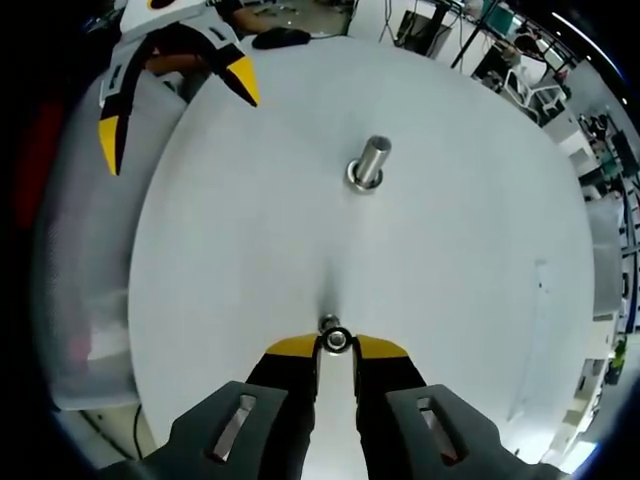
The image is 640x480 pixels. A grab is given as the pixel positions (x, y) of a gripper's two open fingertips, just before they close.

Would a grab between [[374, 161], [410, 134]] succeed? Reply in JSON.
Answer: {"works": false, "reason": "finger_hits_object"}

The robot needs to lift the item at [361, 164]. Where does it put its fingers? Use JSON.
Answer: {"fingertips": [[347, 154], [391, 175]]}

